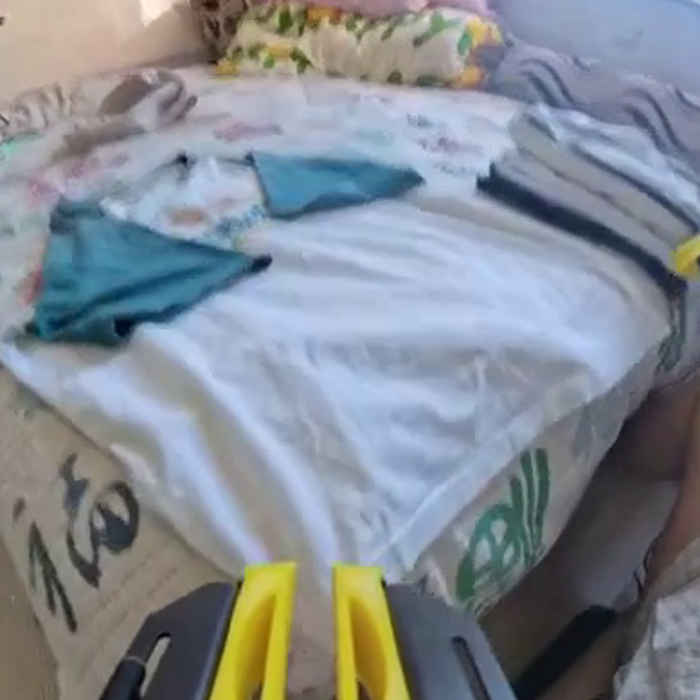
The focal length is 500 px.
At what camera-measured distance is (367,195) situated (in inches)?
25.46

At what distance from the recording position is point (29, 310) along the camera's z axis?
453mm

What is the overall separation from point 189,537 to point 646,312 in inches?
21.04

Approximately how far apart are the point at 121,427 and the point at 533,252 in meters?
0.47

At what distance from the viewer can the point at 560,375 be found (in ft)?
1.36

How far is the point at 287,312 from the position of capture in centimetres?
42.7

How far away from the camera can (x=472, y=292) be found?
472 mm

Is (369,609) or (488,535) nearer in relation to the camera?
(369,609)

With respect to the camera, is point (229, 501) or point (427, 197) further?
point (427, 197)

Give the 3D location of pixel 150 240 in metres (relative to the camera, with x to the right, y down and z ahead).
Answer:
(-0.207, -0.129, 0.534)

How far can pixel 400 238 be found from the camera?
56.4 centimetres

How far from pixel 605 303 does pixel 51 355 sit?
1.697ft

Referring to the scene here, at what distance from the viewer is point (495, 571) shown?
325 mm

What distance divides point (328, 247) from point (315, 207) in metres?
0.10

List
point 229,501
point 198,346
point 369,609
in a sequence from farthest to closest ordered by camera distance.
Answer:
point 198,346
point 229,501
point 369,609

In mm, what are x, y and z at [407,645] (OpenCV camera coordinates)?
(12, 53, 82)

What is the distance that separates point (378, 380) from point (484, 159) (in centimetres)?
65.7

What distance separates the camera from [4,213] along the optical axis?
734 mm

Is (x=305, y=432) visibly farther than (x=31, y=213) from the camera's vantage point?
No

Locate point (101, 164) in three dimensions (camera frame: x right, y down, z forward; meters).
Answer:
(-0.416, -0.359, 0.843)

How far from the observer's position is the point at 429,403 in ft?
1.13

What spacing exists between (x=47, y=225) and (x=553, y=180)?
2.187ft

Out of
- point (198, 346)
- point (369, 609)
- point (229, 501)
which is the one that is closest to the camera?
point (369, 609)
